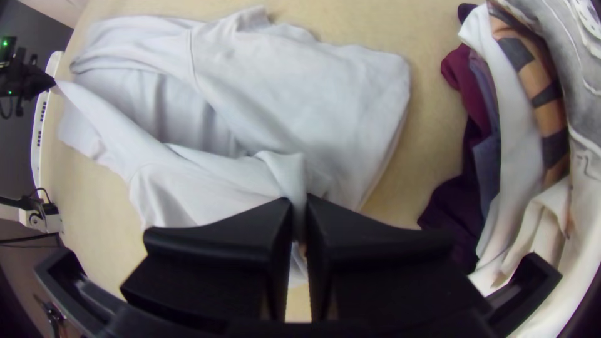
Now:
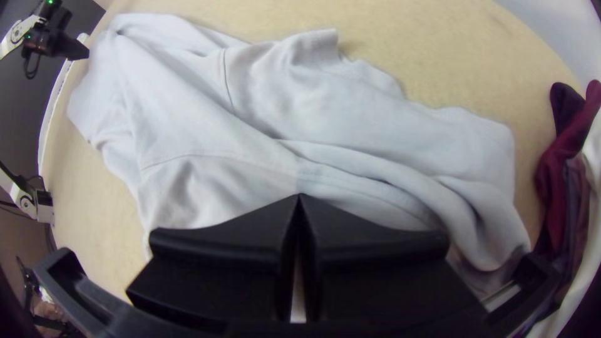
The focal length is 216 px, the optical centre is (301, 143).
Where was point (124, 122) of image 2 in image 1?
[124, 96]
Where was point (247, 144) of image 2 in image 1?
[214, 77]
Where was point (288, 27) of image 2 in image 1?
[234, 7]
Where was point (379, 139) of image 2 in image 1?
[292, 57]
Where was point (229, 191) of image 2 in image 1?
[206, 109]
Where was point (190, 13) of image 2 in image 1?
[161, 10]
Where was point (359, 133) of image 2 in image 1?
[279, 56]
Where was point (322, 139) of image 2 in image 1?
[258, 64]
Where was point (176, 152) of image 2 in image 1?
[169, 98]
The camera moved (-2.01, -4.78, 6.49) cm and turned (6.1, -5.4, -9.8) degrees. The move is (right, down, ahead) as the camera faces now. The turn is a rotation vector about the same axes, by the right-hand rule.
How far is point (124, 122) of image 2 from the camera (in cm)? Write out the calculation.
Same point in image 1: (124, 96)
Lens distortion: too large to triangulate
Depth ≈ 14.1 cm
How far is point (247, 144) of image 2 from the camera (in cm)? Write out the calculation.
Same point in image 1: (214, 77)
Lens distortion: too large to triangulate
Depth ≈ 11.1 cm
